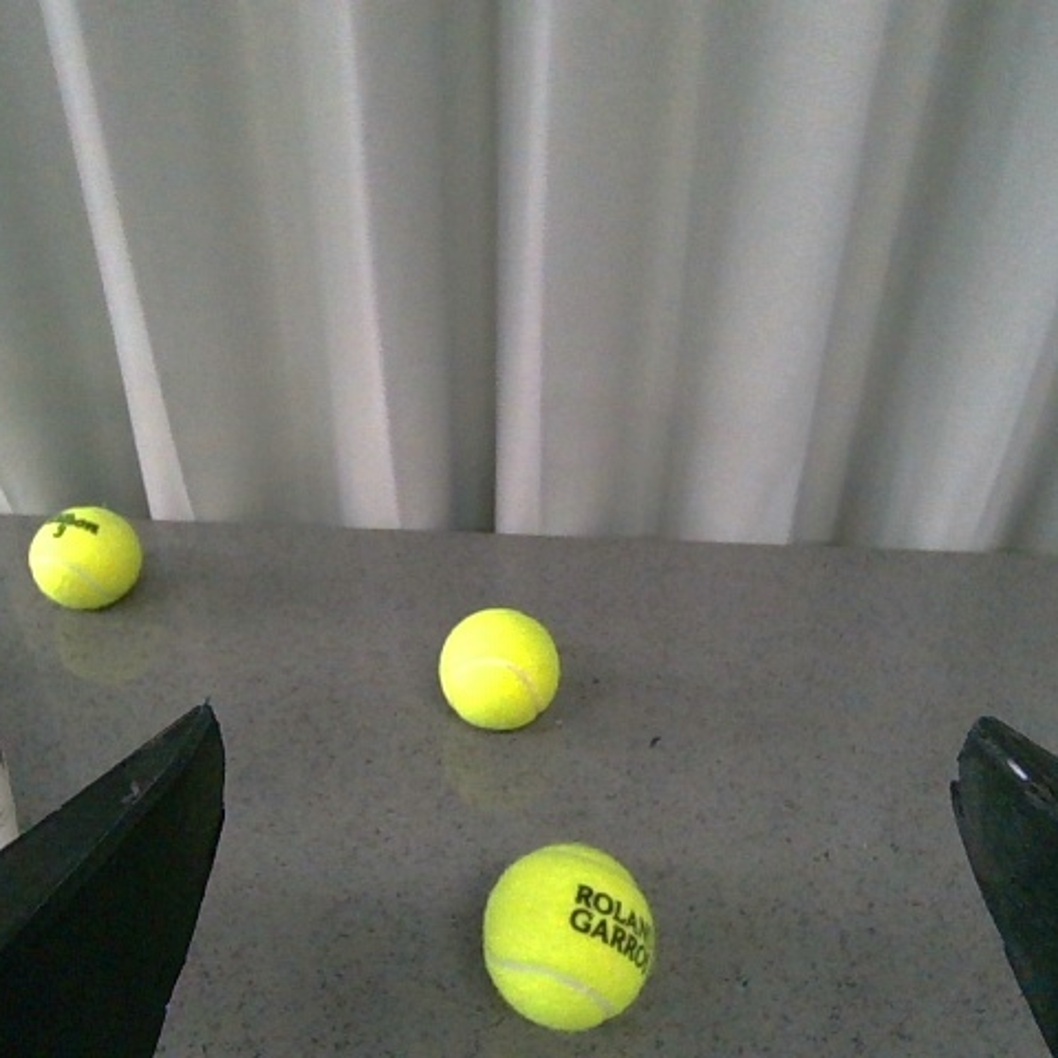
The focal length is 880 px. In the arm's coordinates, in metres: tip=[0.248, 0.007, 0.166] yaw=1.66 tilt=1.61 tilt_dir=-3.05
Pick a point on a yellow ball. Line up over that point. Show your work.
Yellow ball: pixel (569, 924)
Where the gripper would land: below the image
Gap right in the image: about 0.009 m
Gap up in the image: about 0.137 m
Image right, in the arm's axes = (cos(yaw), sin(yaw)) = (cos(1.66), sin(1.66)) = (-0.089, 0.996)
Image up, in the arm's axes = (-sin(yaw), cos(yaw)) = (-0.996, -0.089)
Move = gap right * image right + gap up * image up = 0.009 * (-0.089, 0.996) + 0.137 * (-0.996, -0.089) = (-0.137, -0.003) m
Target = tip + move = (0.248, 0.007) + (-0.137, -0.003) = (0.111, 0.004) m
Distance to move = sqrt((-0.137)^2 + (-0.003)^2) = 0.137 m
Lined up before moving (within 0.02 m)? 0.137 >= 0.02, so no
